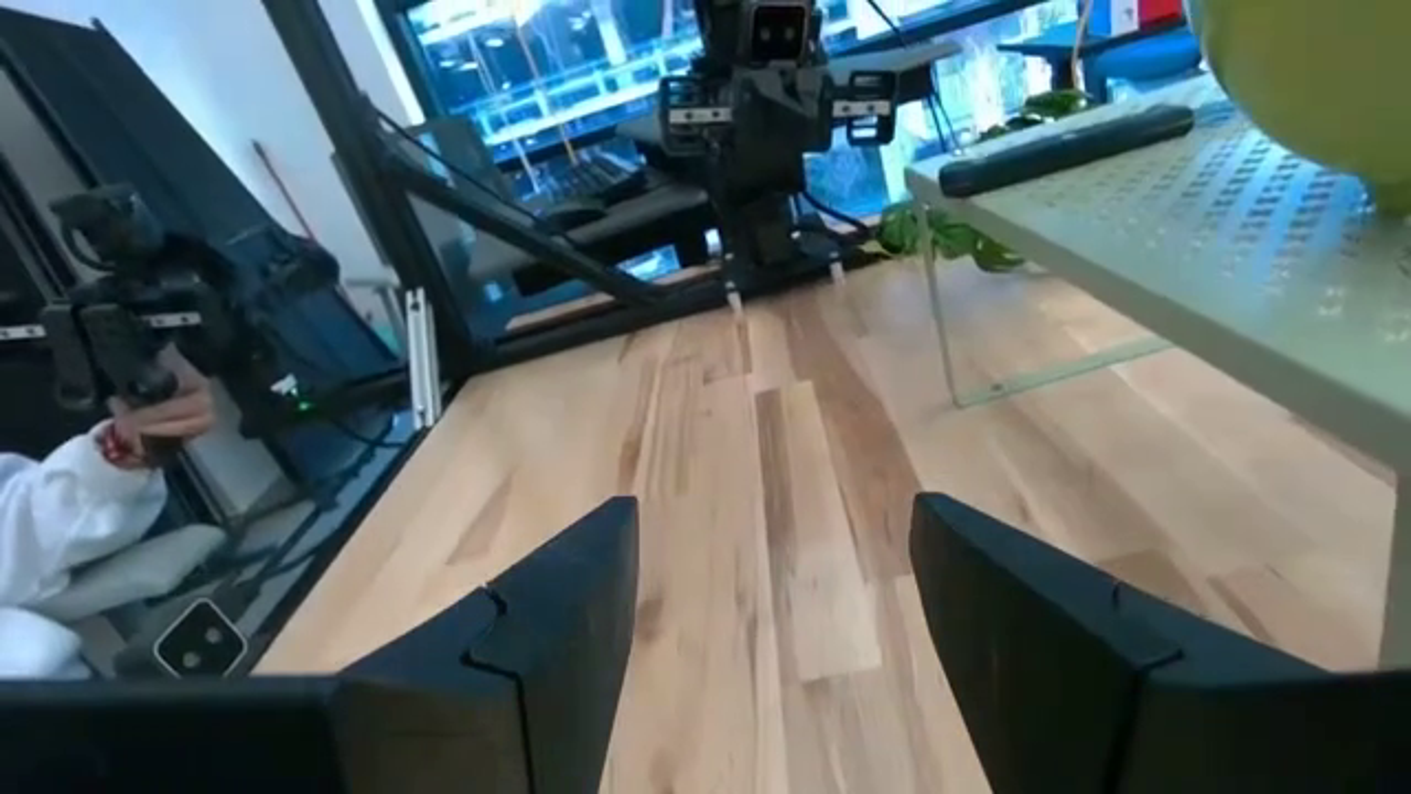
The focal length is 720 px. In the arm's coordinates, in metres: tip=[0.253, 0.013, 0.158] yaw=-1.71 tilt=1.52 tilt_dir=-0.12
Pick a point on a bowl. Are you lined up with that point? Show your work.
Bowl: pixel (1310, 56)
Where the gripper would land if lowered vertically: below the picture
Gap right in the picture ≈ 0.131 m
Gap up in the picture ≈ 0.078 m
Picture right, in the arm's axes = (cos(yaw), sin(yaw)) = (cos(-1.71), sin(-1.71)) = (-0.139, -0.990)
Picture up, in the arm's axes = (-sin(yaw), cos(yaw)) = (0.990, -0.139)
Move = gap right × picture right + gap up × picture up = 0.131 × (-0.139, -0.990) + 0.078 × (0.990, -0.139) = (0.059, -0.141) m
New position = tip + move = (0.253, 0.013) + (0.059, -0.141) = (0.312, -0.128) m
Length of the move = √(0.059² + (-0.141)²) = 0.153 m
Lined up (within 0.02 m)? 0.153 ≥ 0.02, so no
